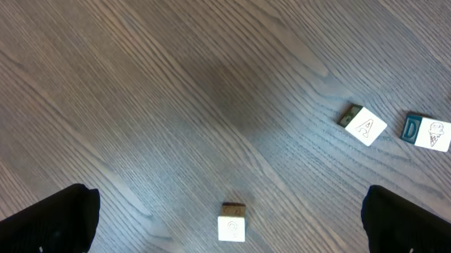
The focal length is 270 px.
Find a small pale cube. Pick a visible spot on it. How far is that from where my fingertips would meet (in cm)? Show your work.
Where the fingertips would meet: at (217, 201), depth ≈ 9.5 cm
Small pale cube: at (231, 219), depth ≈ 30.3 cm
Ahead = object depth − fingertip depth = 30.3 − 9.5 = 20.8 cm
Right of the fingertips ≈ 1.4 cm
Down from the fingertips ≈ 9.5 cm
Total distance = √(ahead² + right² + down²) = √(20.8² + 1.4² + 9.5²) = 22.9 cm
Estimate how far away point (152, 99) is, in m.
0.336
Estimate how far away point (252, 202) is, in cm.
32.9
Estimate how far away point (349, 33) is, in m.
0.296
